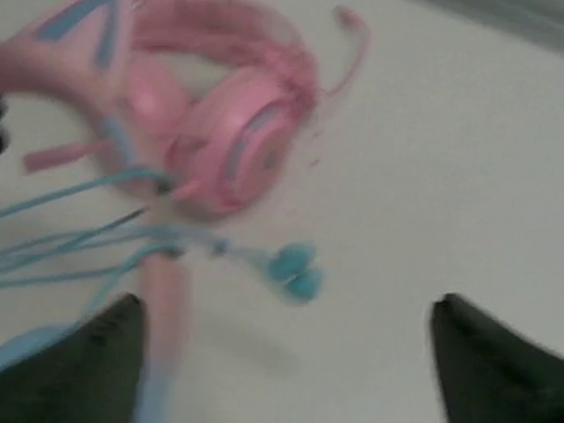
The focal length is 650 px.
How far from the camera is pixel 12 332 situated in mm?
439

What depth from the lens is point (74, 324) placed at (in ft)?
1.438

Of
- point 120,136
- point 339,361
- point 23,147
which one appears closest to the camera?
point 120,136

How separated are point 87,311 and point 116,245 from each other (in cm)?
5.2

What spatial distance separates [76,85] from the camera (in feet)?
0.724

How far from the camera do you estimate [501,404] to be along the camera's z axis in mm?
98

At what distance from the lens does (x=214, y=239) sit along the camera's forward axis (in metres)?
0.472

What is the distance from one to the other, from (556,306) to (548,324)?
0.050 feet

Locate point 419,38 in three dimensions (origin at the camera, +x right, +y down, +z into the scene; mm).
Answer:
(122, -154, 567)

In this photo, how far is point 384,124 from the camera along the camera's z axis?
0.520 meters

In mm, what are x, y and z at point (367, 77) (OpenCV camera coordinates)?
(72, -114, 545)

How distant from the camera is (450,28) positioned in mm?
573

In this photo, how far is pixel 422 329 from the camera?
1.430ft

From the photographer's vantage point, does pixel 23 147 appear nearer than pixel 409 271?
No

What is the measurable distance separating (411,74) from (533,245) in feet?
0.590

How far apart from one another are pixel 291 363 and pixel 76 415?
33.7cm

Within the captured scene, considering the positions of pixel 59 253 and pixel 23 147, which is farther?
pixel 23 147

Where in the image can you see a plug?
(298, 273)
